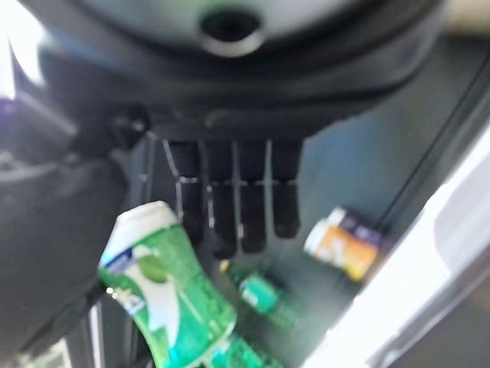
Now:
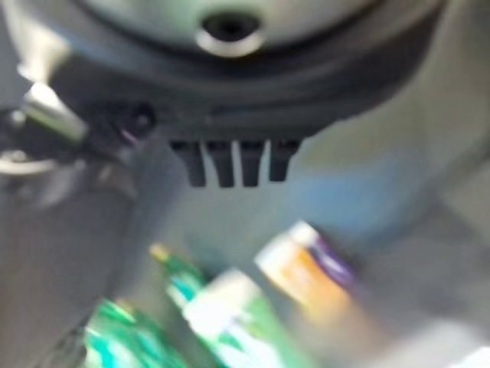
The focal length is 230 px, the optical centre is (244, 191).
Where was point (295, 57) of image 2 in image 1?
on the gripper
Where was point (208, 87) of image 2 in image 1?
on the gripper
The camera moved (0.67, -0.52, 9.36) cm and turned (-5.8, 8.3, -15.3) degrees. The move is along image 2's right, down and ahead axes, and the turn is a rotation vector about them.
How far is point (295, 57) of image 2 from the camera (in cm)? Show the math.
Same point in image 1: it moves with the camera, so can't triangulate
Estimated depth ≈ 5.4 cm
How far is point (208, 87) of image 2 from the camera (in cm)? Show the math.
Same point in image 1: it moves with the camera, so can't triangulate
Estimated depth ≈ 5.8 cm
